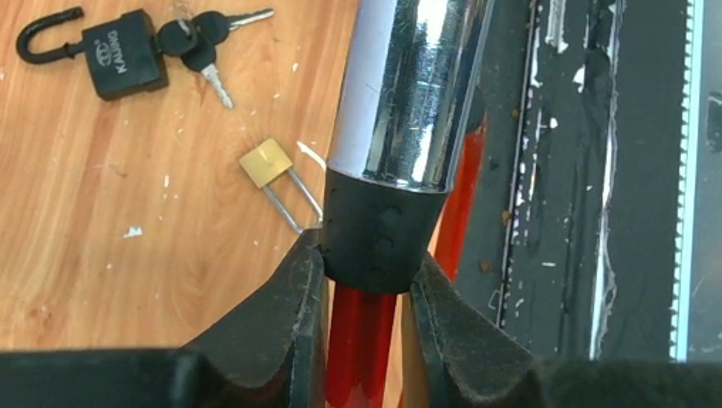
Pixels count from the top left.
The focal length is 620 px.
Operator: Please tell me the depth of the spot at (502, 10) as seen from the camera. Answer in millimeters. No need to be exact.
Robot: 473 mm or so.
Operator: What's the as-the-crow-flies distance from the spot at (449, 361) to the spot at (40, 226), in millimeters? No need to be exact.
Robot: Around 428 mm.
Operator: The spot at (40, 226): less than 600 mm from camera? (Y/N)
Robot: Y
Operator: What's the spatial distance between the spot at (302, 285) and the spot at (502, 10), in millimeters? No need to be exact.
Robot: It comes to 417 mm.
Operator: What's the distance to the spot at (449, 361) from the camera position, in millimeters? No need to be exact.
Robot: It's about 78 mm away.
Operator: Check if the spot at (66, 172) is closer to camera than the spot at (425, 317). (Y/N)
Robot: N
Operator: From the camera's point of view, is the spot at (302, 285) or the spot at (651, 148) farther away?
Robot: I'd go with the spot at (651, 148).
